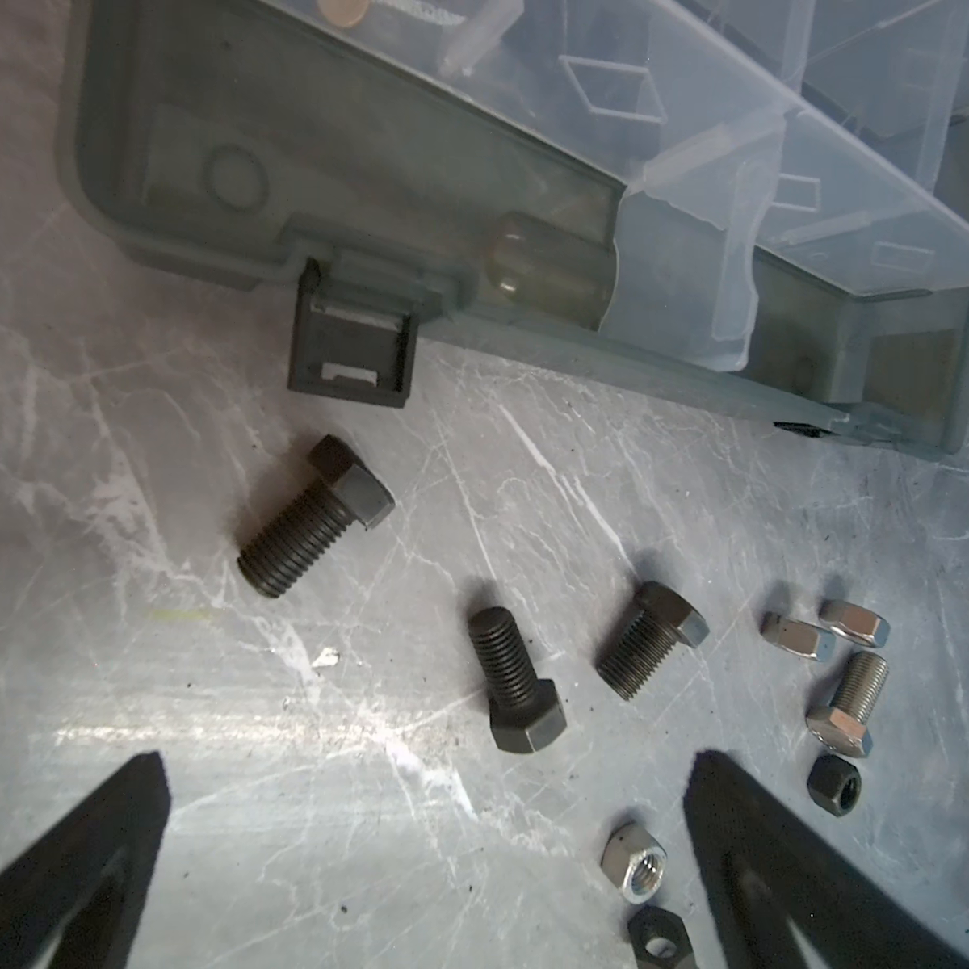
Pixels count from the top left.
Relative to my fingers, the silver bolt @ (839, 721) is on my right.
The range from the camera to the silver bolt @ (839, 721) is 26.7 cm.
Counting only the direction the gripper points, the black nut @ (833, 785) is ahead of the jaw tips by 12.0 cm.
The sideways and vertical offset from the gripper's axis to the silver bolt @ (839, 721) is 20.4 cm right and 13.3 cm down.
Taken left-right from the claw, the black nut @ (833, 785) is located 21.2 cm right.
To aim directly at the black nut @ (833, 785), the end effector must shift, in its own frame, down.
